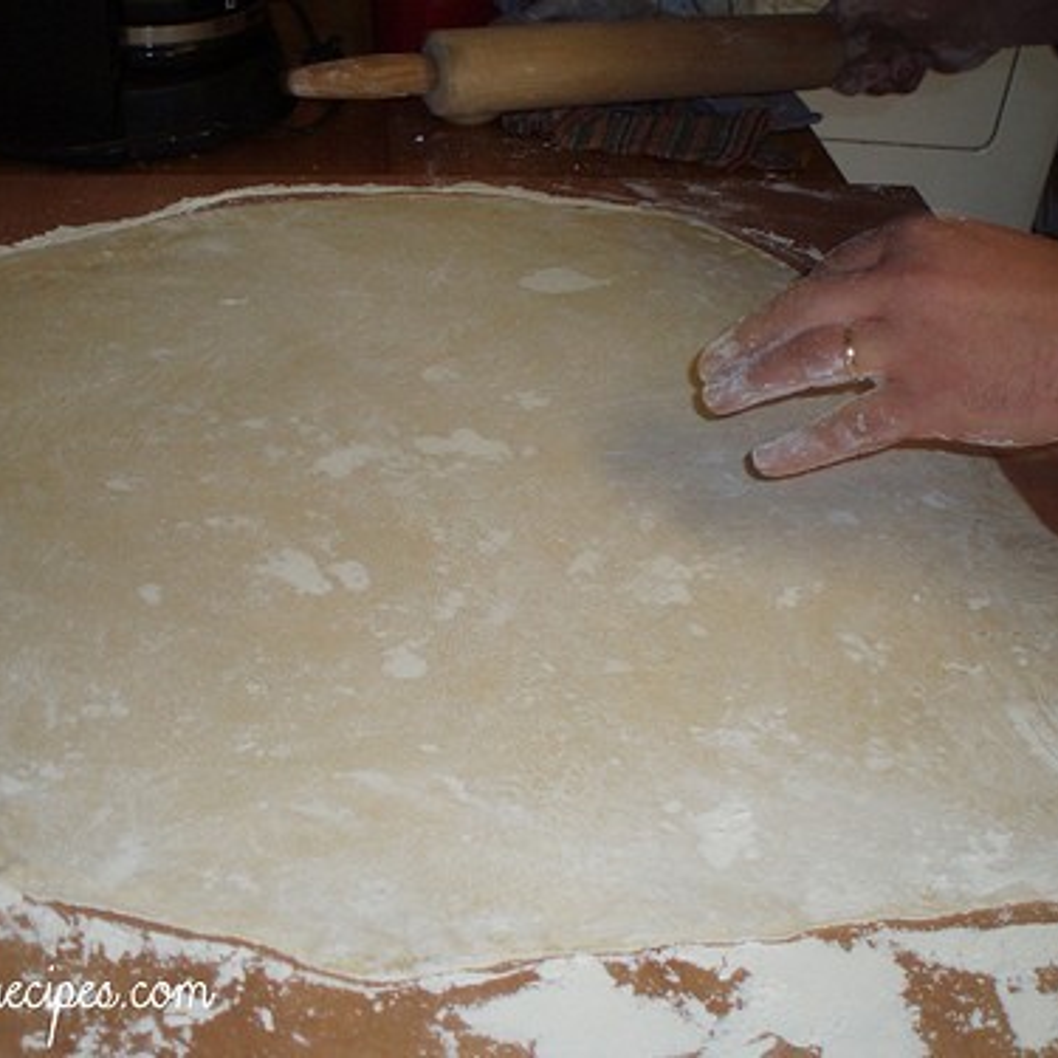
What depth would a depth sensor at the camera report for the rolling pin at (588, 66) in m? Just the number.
1.36
